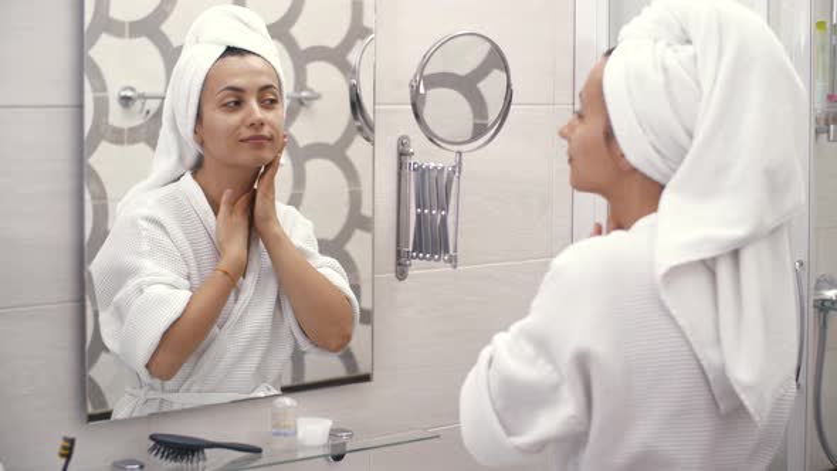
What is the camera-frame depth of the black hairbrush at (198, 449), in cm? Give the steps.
Edge pixels: (148, 438), (263, 451)
Real size across the line of sight ≈ 17.5 cm
Size in the image = sqrt((263 - 148)^2 + (451 - 438)^2) = 116 px
Focal length ≈ 1080 px
Depth = focal length * real size / size in the image = 1080 * 17.5 / 116 = 162.9 cm
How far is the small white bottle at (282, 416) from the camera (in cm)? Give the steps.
Edge pixels: (284, 396), (283, 437)
Real size across the line of sight ≈ 6.8 cm
Size in the image = sqrt((284 - 283)^2 + (437 - 396)^2) = 41 px
Depth = focal length * real size / size in the image = 1080 * 6.8 / 41 = 179.1 cm
